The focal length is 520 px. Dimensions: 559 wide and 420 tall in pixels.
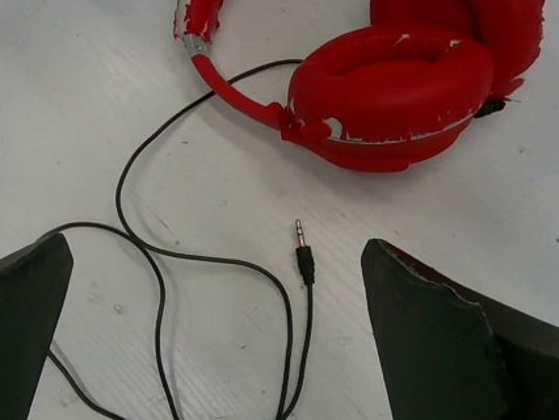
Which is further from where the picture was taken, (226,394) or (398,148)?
(226,394)

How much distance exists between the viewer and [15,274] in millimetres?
111

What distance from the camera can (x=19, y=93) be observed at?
0.311 metres

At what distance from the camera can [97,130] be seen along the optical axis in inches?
11.90

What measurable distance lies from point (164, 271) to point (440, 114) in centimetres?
16.2

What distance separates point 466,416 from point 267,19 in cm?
27.3

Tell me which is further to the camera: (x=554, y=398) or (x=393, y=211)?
(x=393, y=211)

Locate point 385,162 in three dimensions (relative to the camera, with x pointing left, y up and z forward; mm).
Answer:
(-48, 22, 243)

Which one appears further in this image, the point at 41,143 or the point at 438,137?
the point at 41,143

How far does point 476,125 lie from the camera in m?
0.293

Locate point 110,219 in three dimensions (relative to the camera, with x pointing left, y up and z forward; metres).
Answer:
(0.097, -0.006, 0.289)

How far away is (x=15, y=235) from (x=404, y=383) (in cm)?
25.0

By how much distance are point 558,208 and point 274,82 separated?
0.551 ft

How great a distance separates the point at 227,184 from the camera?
0.291 m

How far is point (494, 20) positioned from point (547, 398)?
0.685 ft

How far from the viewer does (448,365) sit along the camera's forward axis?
99mm

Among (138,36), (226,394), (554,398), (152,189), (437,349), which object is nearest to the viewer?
(554,398)

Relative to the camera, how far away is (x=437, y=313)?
103 mm

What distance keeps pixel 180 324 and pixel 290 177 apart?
10.1 cm

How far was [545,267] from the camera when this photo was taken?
0.274 meters

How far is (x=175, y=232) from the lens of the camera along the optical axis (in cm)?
28.6

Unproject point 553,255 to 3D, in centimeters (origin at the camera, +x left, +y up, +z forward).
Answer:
(-14.0, -2.3, 27.5)

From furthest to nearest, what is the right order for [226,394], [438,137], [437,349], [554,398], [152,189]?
1. [152,189]
2. [226,394]
3. [438,137]
4. [437,349]
5. [554,398]
